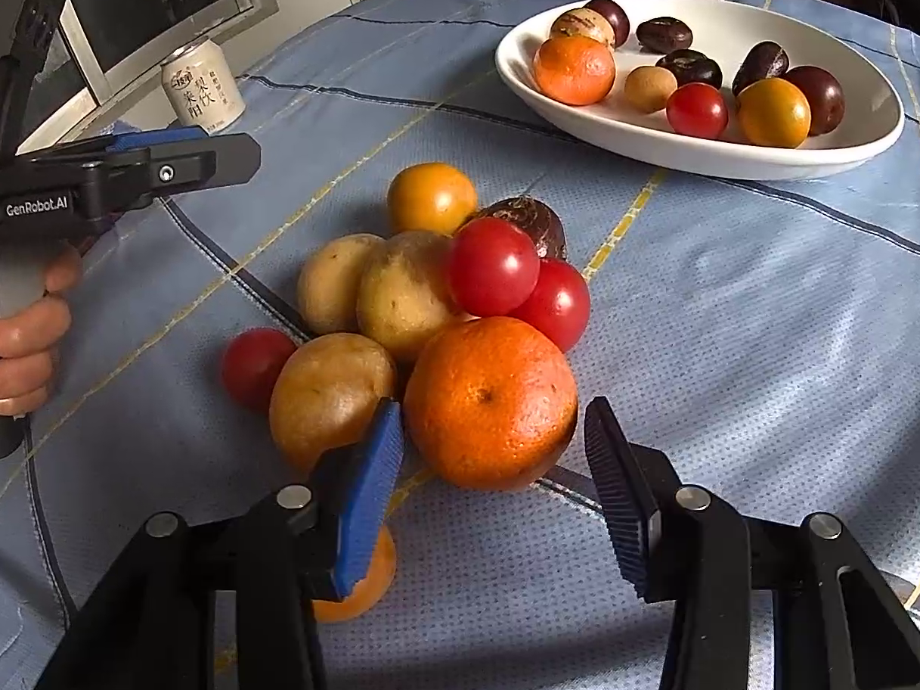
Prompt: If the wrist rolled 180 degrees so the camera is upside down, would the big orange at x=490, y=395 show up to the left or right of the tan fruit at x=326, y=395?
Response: left

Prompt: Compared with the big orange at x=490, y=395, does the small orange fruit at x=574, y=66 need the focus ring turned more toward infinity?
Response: yes

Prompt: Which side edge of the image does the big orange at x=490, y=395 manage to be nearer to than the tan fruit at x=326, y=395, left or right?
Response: right

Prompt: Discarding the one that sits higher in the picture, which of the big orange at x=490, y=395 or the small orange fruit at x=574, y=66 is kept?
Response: the big orange

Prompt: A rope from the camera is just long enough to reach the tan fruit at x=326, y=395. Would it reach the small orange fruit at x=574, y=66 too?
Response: no

